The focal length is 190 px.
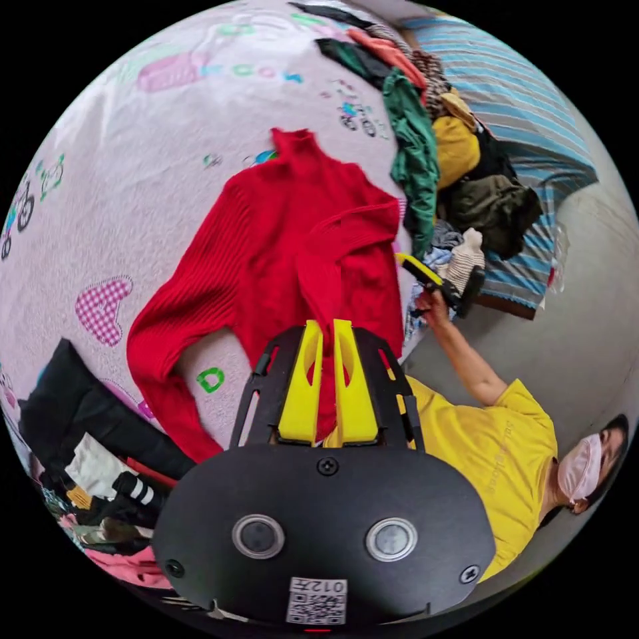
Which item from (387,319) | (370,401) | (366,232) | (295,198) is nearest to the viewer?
(370,401)

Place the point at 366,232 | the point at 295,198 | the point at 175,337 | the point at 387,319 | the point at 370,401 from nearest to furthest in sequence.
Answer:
1. the point at 370,401
2. the point at 175,337
3. the point at 295,198
4. the point at 366,232
5. the point at 387,319

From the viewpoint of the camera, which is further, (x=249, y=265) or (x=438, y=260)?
(x=438, y=260)

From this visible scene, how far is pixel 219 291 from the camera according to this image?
0.25 m

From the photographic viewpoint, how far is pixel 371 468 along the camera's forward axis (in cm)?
4.5

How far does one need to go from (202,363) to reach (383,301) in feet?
1.66

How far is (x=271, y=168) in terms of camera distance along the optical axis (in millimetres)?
233

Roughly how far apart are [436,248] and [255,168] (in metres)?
0.77

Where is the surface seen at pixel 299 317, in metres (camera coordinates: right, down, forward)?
(-0.040, -0.014, 0.346)

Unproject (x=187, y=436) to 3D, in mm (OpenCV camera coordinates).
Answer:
(-240, 199, 248)

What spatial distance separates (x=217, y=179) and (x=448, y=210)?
3.168 feet

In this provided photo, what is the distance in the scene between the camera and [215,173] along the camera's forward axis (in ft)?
0.67

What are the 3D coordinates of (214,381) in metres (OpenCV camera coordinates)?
(-0.190, 0.099, 0.294)

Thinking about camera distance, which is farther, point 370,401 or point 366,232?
point 366,232

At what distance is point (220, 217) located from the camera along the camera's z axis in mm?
226

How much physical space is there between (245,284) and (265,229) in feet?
0.30

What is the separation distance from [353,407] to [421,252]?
2.371 feet

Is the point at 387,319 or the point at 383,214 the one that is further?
the point at 387,319

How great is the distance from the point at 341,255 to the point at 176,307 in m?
0.32

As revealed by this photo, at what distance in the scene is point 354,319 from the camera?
0.48 metres

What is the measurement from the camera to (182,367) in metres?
0.25

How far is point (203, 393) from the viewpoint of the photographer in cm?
28.4

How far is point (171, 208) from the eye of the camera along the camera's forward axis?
0.601 ft
